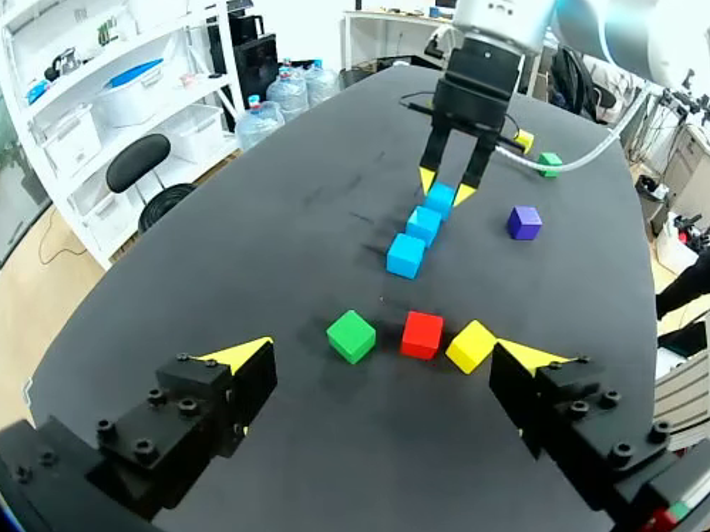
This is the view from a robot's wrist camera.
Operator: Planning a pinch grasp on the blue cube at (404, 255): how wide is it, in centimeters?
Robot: 3.3 centimeters.
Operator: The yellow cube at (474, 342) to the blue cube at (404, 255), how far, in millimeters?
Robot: 107 millimeters.
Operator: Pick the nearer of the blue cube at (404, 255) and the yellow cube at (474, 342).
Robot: The yellow cube.
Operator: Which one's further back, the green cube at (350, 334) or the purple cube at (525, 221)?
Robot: The purple cube.
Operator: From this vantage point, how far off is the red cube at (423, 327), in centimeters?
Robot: 23.9 centimeters.
